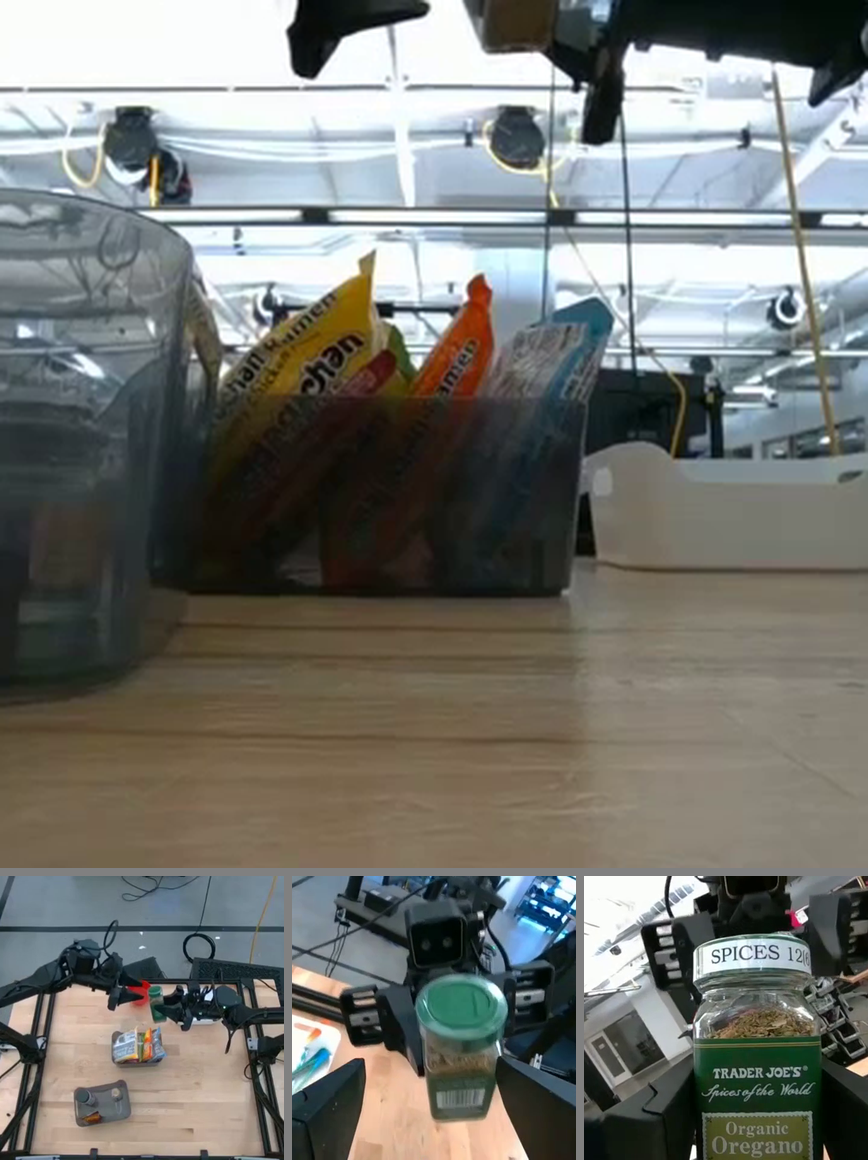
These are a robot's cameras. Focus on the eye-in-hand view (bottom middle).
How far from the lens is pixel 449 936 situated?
21.8 centimetres

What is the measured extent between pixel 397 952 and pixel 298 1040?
2.76 meters

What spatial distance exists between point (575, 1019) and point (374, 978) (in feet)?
6.81

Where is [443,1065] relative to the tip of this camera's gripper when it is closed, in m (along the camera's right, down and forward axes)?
(0.007, 0.006, 0.029)

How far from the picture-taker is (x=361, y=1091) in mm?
98

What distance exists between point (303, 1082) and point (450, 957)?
392mm

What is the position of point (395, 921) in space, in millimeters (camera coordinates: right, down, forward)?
(-149, -363, 952)

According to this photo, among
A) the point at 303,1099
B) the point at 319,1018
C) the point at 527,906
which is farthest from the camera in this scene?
the point at 527,906

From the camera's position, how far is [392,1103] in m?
0.53

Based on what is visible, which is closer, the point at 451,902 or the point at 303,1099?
the point at 303,1099

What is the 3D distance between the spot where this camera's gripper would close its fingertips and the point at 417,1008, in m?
0.03

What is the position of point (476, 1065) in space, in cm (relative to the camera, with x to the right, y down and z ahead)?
(2.2, 2.5, 13.7)

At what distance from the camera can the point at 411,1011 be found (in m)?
0.20

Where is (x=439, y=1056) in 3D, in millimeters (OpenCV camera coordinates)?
(2, 21, 136)

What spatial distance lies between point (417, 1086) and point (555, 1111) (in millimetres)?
540

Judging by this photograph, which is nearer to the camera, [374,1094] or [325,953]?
[374,1094]

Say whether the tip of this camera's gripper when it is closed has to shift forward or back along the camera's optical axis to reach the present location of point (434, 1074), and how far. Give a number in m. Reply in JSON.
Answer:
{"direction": "forward", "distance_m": 0.033}

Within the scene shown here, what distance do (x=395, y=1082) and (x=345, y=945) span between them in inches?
97.67

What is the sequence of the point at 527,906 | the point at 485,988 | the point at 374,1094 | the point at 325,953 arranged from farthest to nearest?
the point at 527,906, the point at 325,953, the point at 374,1094, the point at 485,988

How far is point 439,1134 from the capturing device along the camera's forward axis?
0.53 m

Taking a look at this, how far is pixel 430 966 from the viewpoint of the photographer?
23.4cm

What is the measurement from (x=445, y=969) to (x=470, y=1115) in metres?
0.13

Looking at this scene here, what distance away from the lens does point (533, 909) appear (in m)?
4.91

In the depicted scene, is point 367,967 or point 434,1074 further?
point 367,967

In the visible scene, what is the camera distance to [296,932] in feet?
8.32

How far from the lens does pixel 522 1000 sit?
235 mm

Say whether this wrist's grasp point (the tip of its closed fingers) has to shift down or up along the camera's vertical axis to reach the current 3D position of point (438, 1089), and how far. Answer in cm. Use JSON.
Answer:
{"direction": "down", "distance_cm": 2.2}
